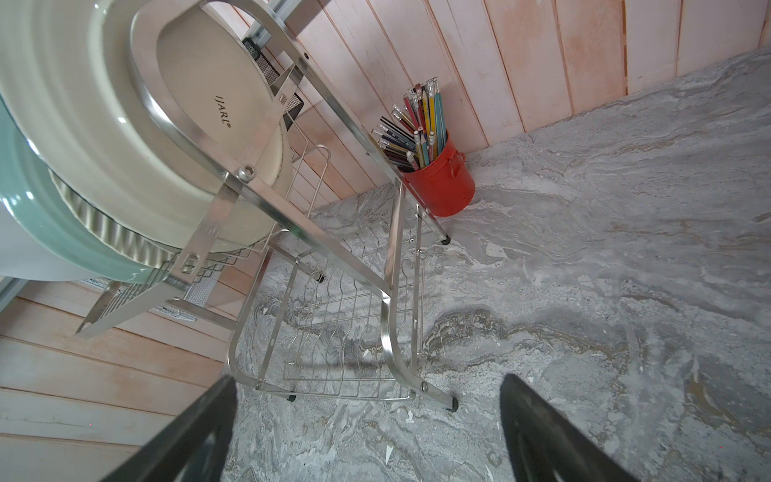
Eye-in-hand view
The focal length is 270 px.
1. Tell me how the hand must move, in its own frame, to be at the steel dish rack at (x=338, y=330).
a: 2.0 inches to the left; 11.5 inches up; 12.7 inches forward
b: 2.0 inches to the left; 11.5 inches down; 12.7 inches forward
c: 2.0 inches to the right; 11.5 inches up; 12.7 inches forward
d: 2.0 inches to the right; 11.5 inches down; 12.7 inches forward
b
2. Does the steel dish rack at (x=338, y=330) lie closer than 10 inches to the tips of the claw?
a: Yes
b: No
b
